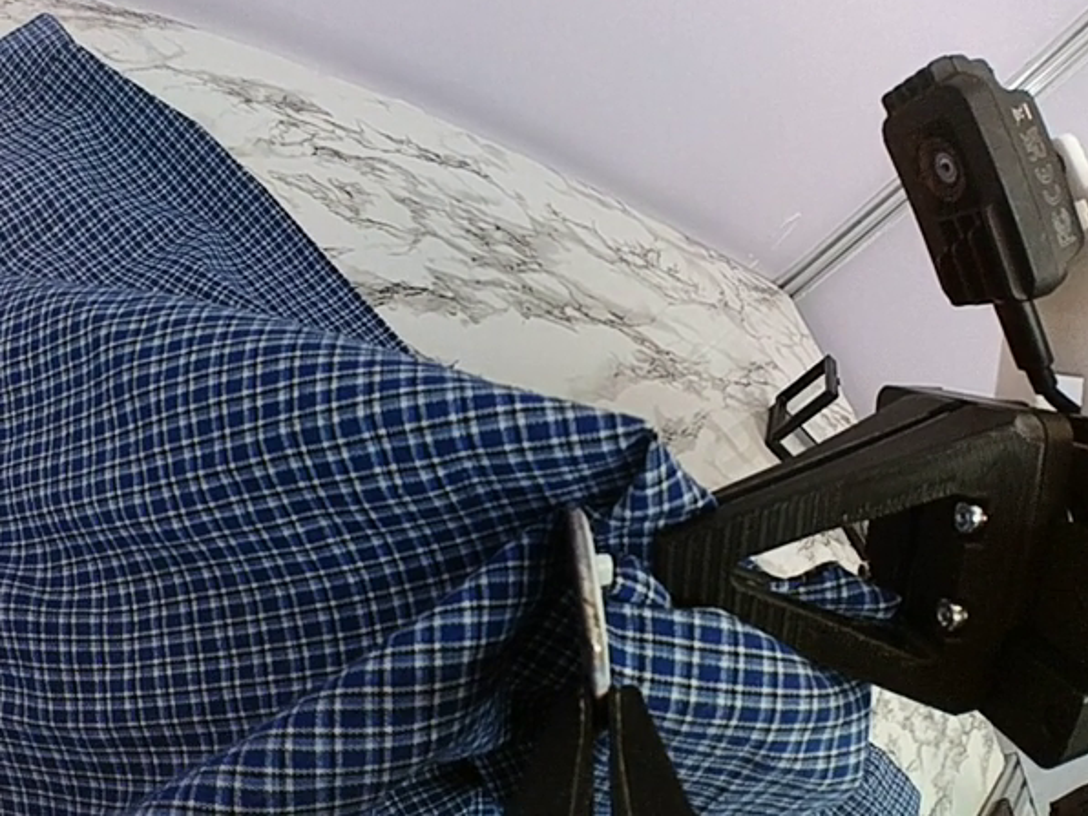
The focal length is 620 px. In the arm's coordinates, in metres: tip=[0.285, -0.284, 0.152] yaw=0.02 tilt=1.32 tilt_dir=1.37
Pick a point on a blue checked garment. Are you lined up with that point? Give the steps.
Blue checked garment: at (285, 588)
Where the gripper would land if lowered straight down: (331, 779)
Gap right in the image ≈ -0.043 m
Gap up in the image ≈ 0.033 m
Image right, in the arm's axes = (cos(yaw), sin(yaw)) = (cos(0.02), sin(0.02)) = (1.000, 0.020)
Image up, in the arm's axes = (-sin(yaw), cos(yaw)) = (-0.020, 1.000)
Move = gap right · image right + gap up · image up = -0.043 · (1.000, 0.020) + 0.033 · (-0.020, 1.000) = (-0.044, 0.032) m
Goal = tip + move = (0.285, -0.284) + (-0.044, 0.032) = (0.241, -0.252) m
Distance to move = √((-0.044)² + 0.032²) = 0.054 m
Lined up (within 0.02 m)? 0.054 ≥ 0.02, so no
